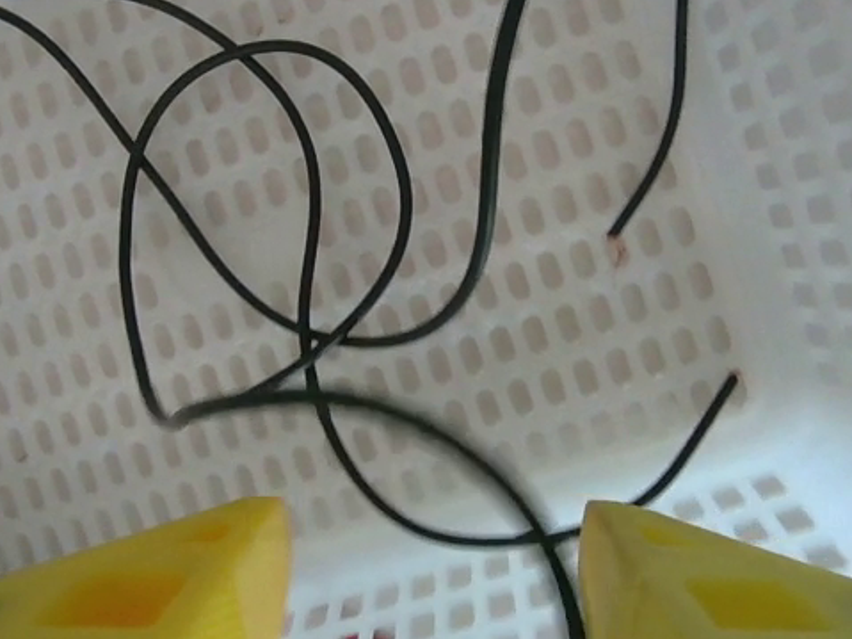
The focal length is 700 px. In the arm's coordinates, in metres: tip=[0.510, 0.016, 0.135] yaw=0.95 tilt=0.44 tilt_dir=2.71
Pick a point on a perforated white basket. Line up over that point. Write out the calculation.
Perforated white basket: at (815, 234)
Going straight down, the gripper lands at: (468, 390)
Offset right in the image ≈ 0.080 m
Offset up in the image ≈ 0.043 m
Image right, in the arm's axes = (cos(yaw), sin(yaw)) = (cos(0.95), sin(0.95)) = (0.582, 0.813)
Image up, in the arm's axes = (-sin(yaw), cos(yaw)) = (-0.813, 0.582)
Move = offset right · image right + offset up · image up = 0.080 · (0.582, 0.813) + 0.043 · (-0.813, 0.582) = (0.012, 0.090) m
Target = tip + move = (0.510, 0.016) + (0.012, 0.090) = (0.522, 0.106) m
Distance to move = √(0.012² + 0.090²) = 0.091 m
Lined up before the move (within 0.02 m)? 0.091 ≥ 0.02, so no
